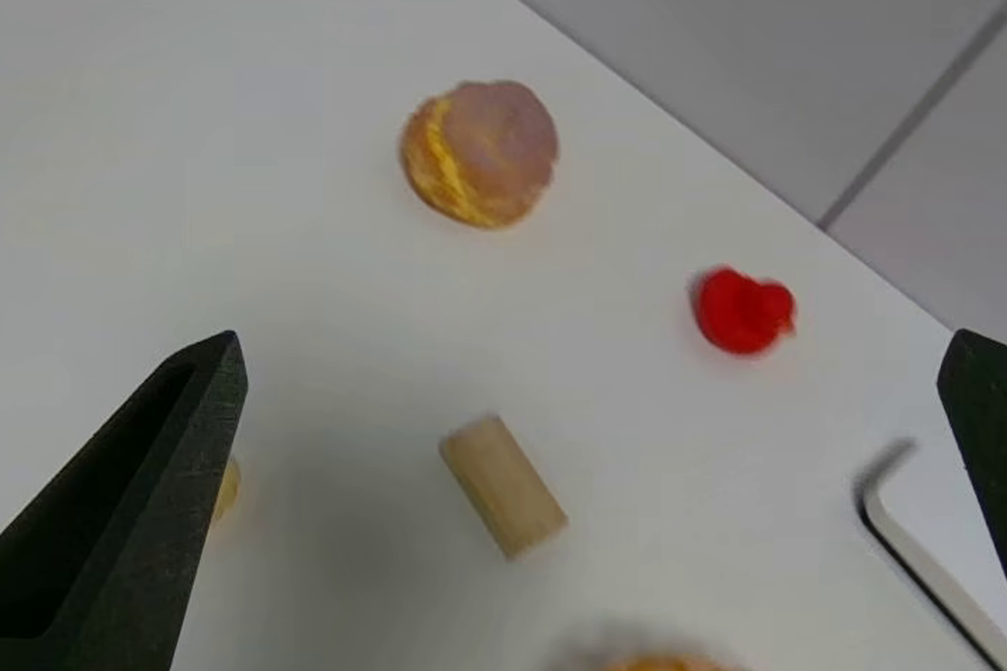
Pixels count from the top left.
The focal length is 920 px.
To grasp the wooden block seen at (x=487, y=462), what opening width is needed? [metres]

0.032m

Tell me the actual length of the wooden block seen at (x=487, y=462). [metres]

0.062m

